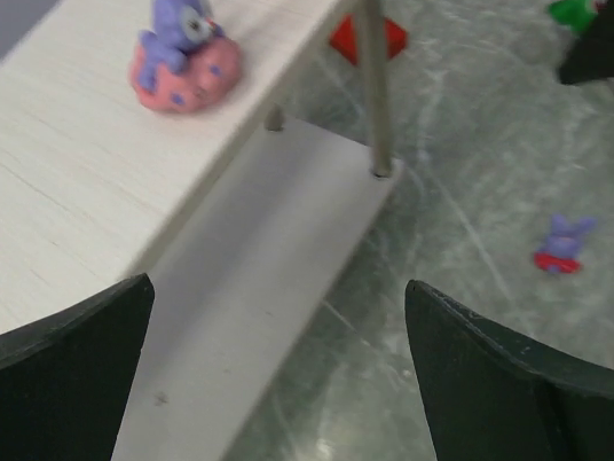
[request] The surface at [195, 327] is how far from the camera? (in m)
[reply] Somewhere near 0.498 meters.
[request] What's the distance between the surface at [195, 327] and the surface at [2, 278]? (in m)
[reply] I'd say 0.287 meters.
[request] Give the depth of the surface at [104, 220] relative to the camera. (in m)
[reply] Maybe 0.228 meters.
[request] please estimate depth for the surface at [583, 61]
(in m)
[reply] 0.265 meters, roughly.
